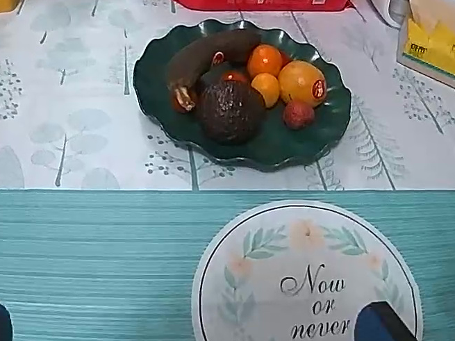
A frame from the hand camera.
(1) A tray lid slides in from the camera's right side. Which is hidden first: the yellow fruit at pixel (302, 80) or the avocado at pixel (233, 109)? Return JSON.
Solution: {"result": "the yellow fruit"}
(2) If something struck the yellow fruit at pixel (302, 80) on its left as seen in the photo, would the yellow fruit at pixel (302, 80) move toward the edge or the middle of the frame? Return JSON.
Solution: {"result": "the edge"}
